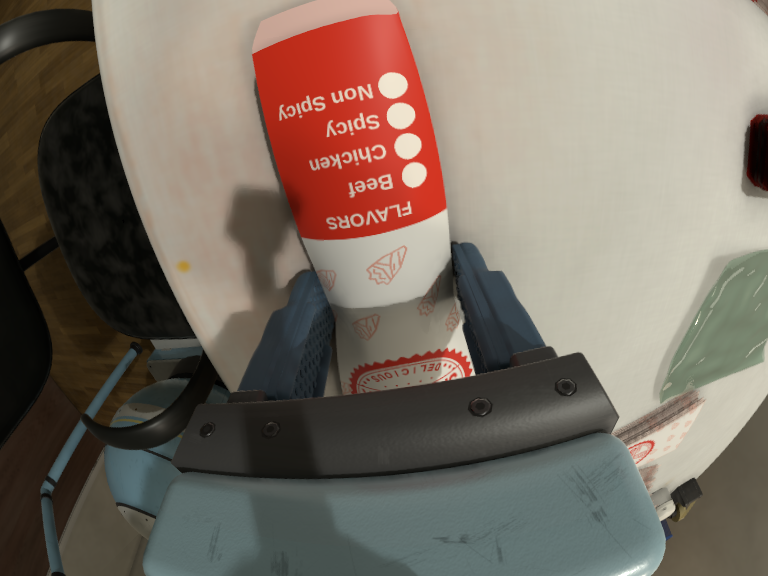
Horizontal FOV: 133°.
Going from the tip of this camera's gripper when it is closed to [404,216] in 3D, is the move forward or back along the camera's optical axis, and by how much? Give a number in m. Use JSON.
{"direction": "back", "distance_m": 0.040}

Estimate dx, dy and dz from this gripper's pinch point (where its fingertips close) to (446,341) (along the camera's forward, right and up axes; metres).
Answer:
(0.002, 0.027, -0.028)

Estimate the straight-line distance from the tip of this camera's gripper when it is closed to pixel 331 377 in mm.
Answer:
84

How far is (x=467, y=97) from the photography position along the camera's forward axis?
0.390 ft

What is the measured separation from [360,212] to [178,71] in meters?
0.114

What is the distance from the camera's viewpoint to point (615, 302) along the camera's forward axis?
17.2 cm

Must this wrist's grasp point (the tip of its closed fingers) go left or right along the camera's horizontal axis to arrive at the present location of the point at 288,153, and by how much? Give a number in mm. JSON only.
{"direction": "left", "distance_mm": 36}

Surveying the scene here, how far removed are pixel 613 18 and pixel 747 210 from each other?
0.589 ft

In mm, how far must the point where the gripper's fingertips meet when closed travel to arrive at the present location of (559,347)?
123

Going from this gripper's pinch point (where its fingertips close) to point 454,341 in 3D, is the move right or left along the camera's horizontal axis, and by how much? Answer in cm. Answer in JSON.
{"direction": "right", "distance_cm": 3.2}

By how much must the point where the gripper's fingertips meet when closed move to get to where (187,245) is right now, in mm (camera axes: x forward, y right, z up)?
(1, -108, 21)

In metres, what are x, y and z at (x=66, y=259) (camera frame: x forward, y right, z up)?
(0.439, -0.632, 0.057)

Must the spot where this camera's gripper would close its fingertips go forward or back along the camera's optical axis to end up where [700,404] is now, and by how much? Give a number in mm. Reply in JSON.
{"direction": "forward", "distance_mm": 66}

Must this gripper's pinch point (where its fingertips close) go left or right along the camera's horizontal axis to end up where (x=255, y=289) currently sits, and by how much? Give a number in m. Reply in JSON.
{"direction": "left", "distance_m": 0.072}

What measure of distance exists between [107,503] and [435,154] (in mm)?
3118

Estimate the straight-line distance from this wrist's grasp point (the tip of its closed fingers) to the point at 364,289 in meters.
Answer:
0.028

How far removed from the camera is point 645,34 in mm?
91

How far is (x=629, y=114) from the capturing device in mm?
115

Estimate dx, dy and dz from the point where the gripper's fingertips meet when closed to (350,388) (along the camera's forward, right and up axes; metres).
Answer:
(0.027, -0.022, -0.059)

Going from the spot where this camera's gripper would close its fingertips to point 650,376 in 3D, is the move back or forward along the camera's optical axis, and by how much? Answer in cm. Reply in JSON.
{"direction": "forward", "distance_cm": 5.8}
